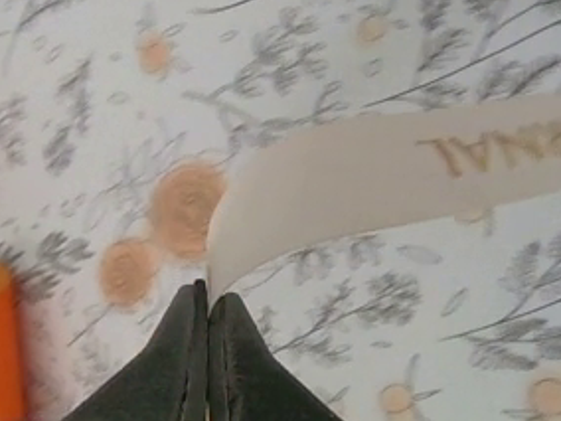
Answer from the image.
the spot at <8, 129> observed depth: 0.353 meters
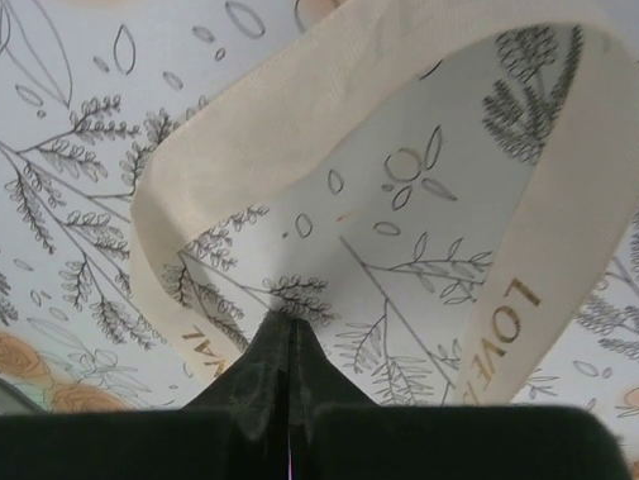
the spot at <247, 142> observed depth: 0.113 meters
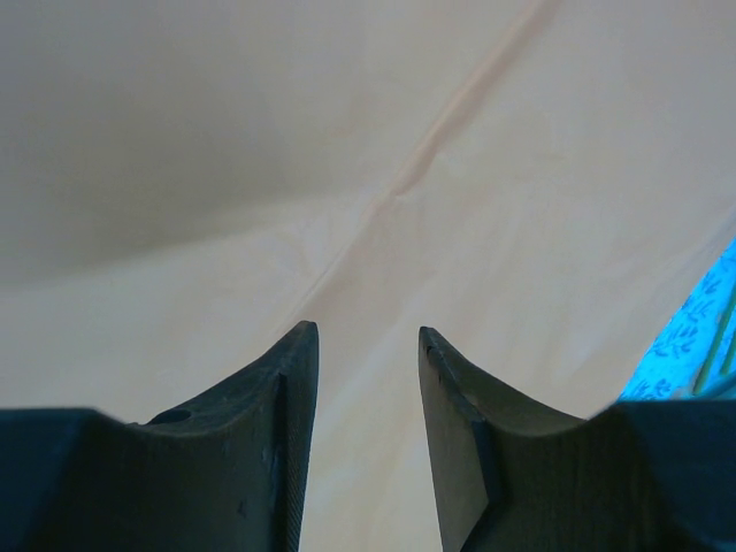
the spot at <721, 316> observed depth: 0.434 meters
